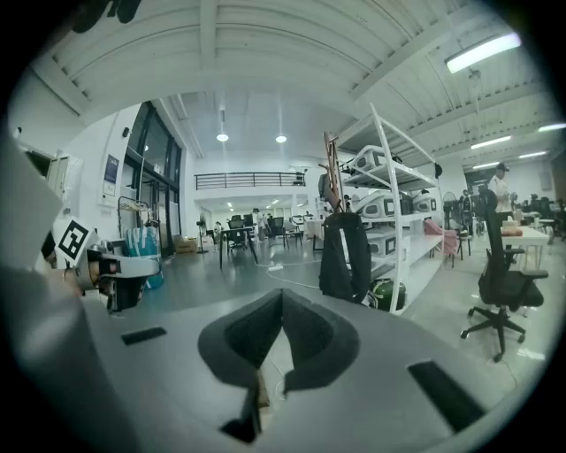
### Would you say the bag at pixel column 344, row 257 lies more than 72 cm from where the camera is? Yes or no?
No.

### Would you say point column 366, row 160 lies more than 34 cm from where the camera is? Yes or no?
Yes.

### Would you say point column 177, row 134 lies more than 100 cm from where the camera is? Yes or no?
Yes.

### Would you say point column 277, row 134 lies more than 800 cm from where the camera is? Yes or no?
No.

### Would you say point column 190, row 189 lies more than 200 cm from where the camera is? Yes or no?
Yes.

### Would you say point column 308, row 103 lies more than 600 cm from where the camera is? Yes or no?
No.

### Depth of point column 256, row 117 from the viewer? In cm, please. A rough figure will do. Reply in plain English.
Its depth is about 316 cm.

